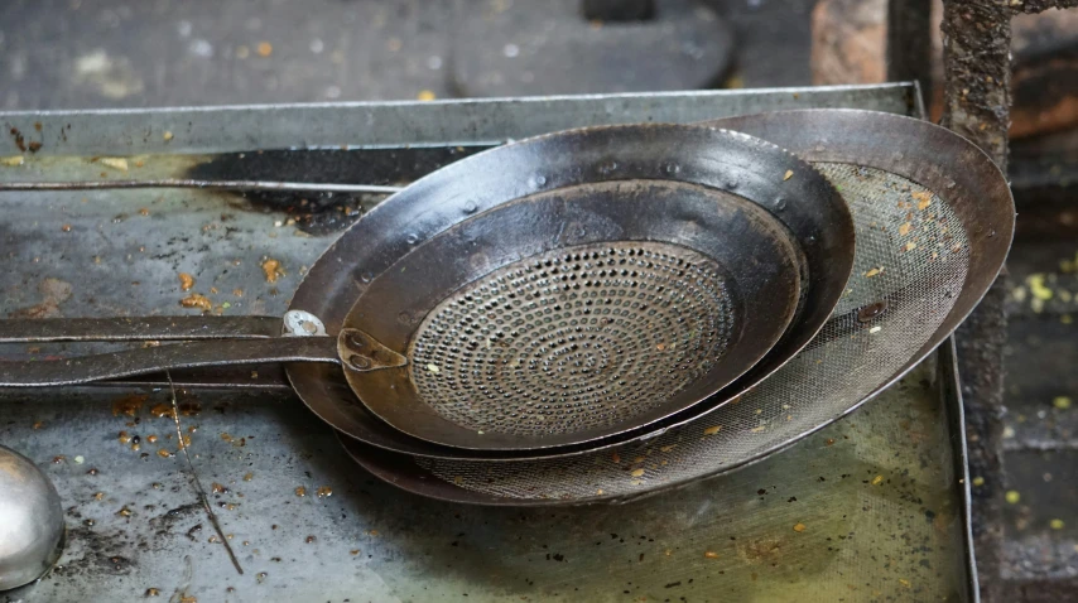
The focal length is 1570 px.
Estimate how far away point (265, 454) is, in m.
0.845
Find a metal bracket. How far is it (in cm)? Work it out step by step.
Pixel: (366, 352)
Opposite edges: (337, 342), (407, 363)
Size in the image = sqrt((407 - 337)^2 + (363 - 342)^2) = 73 px
True size: about 3.9 cm
Distance = focal length * true size / size in the image = 1570 * 3.9 / 73 = 83.9 cm
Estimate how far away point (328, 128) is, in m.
1.040
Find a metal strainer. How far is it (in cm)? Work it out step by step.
Pixel: (847, 362)
Opposite edges: (448, 498), (999, 175)
Size in the image = sqrt((999 - 448)^2 + (498 - 175)^2) = 639 px
True size: about 32.4 cm
Distance = focal length * true size / size in the image = 1570 * 32.4 / 639 = 79.6 cm
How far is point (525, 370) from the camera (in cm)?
84.6
